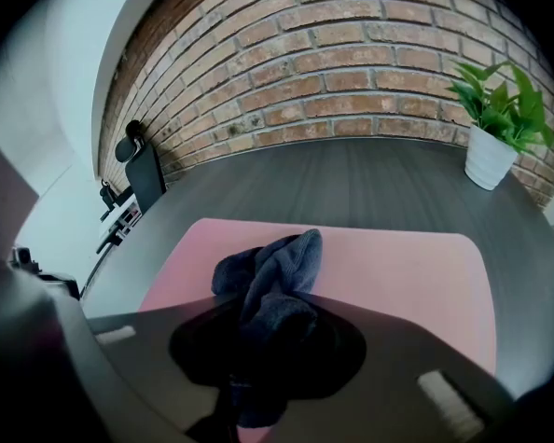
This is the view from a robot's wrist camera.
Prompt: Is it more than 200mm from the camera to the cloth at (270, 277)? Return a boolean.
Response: False

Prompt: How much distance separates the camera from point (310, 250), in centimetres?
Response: Point (310, 250) sits about 12.6cm away.

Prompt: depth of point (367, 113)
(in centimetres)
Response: Depth: 26.5cm.

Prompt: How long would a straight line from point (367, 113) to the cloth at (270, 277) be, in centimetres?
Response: Close to 41.9cm.

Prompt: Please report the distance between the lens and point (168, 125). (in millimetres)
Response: It's about 459mm away.

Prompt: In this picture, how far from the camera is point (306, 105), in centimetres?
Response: The camera is 30.4cm from point (306, 105).

